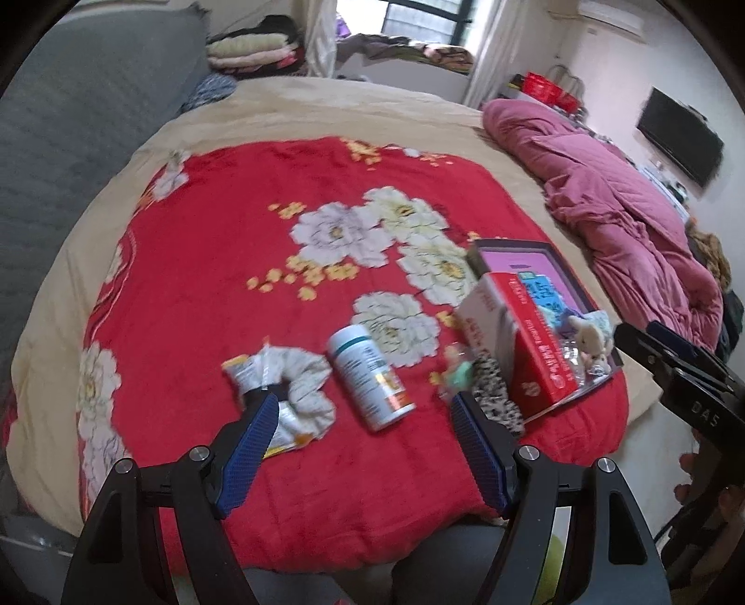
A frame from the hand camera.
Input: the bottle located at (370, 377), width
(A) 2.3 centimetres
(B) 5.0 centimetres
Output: (B) 5.0 centimetres
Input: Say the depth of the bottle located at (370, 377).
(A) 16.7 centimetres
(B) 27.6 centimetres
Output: (B) 27.6 centimetres
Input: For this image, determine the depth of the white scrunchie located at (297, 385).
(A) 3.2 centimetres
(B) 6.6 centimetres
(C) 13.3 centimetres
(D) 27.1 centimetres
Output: (D) 27.1 centimetres
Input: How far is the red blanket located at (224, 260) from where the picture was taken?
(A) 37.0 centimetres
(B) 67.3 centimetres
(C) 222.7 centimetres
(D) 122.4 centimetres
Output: (A) 37.0 centimetres
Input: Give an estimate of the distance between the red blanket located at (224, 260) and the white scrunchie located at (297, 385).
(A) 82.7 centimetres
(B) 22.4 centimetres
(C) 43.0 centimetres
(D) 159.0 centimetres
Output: (B) 22.4 centimetres
